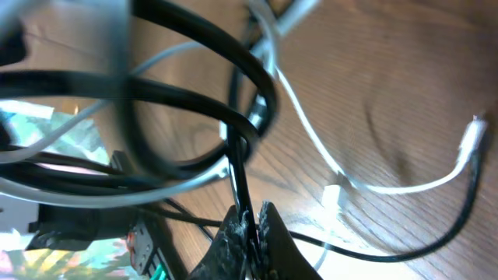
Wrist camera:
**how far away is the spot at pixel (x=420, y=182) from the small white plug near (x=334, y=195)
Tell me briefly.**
Best guess: 6.7 cm.

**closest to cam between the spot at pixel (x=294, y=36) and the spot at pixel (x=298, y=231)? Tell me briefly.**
That's the spot at pixel (x=298, y=231).

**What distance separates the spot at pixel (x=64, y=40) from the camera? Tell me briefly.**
Somewhere near 72.6 cm.

